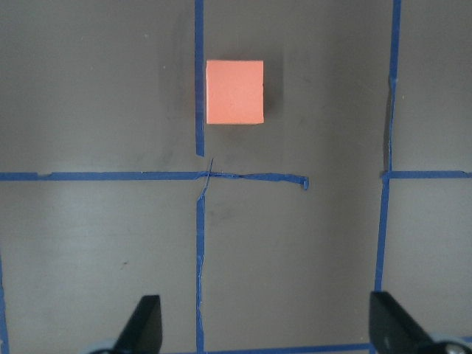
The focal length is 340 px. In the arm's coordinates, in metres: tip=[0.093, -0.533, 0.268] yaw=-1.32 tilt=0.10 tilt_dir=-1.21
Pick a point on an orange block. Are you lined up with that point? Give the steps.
Orange block: pixel (234, 81)
Where the gripper would land: (228, 205)
Offset right in the image ≈ 0.006 m
Offset up in the image ≈ 0.137 m
Image right, in the arm's axes = (cos(yaw), sin(yaw)) = (cos(-1.32), sin(-1.32)) = (0.248, -0.969)
Image up, in the arm's axes = (-sin(yaw), cos(yaw)) = (0.969, 0.248)
Move = offset right × image right + offset up × image up = 0.006 × (0.248, -0.969) + 0.137 × (0.969, 0.248) = (0.134, 0.028) m
New position = tip + move = (0.093, -0.533) + (0.134, 0.028) = (0.227, -0.505) m
Distance to move = √(0.134² + 0.028²) = 0.137 m
Lined up (within 0.02 m)? 0.137 ≥ 0.02, so no
